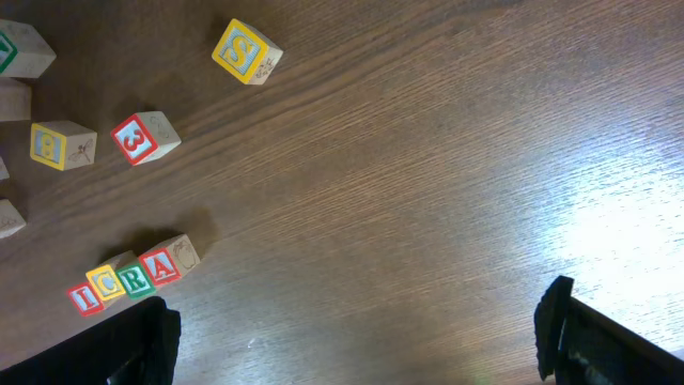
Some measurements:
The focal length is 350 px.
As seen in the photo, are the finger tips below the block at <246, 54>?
yes

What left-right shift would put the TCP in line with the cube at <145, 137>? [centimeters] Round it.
left 15

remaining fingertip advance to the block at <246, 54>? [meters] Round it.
0.17

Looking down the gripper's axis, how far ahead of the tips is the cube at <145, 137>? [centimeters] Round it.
18

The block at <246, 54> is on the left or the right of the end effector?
left

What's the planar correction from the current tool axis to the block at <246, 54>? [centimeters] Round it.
left 6, then up 6

